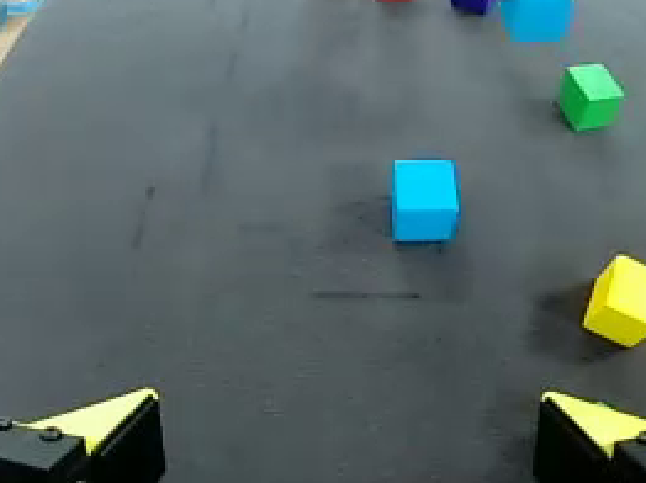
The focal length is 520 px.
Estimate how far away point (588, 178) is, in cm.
29.2
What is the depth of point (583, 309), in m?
0.248
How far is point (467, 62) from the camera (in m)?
0.347
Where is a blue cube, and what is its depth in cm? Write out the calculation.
Location: (425, 188)
Edges: (425, 161), (425, 240)
Span in the image = 240 − 161 = 79 px
Real span ≈ 4.0 cm
Depth = focal length × real span / span in the image = 520 × 4.0 / 79 = 26.3 cm
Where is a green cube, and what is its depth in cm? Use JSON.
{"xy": [588, 89], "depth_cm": 29.1}
